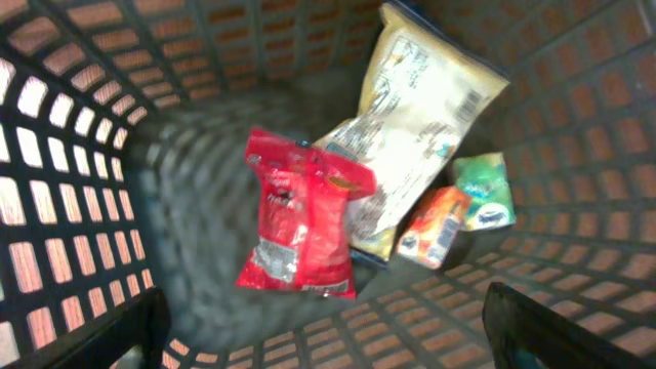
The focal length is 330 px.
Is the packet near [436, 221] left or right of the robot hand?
Confirmed: right.

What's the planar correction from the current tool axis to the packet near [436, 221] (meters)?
It's 0.097 meters right and 0.090 meters down.

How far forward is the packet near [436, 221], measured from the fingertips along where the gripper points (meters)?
I'd say 0.184 meters.

